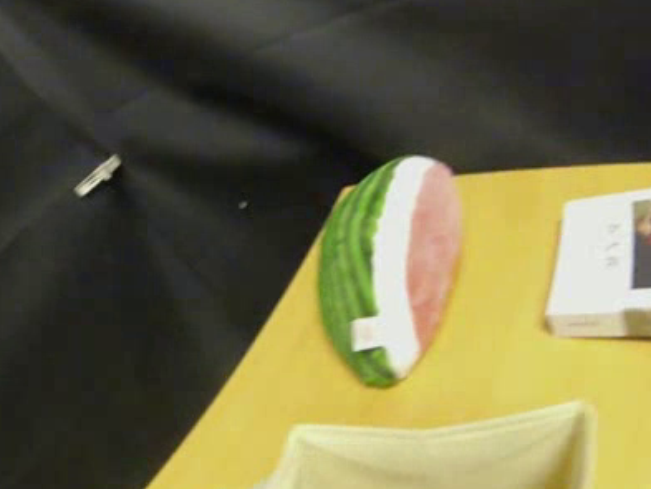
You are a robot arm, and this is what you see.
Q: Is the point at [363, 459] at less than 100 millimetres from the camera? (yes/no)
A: No.
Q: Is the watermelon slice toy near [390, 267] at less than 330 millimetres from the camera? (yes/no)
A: No.
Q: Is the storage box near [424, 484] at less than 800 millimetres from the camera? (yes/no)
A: Yes.
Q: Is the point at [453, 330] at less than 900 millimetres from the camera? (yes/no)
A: Yes.
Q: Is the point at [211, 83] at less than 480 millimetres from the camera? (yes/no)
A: No.
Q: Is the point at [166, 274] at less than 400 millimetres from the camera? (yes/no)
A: No.
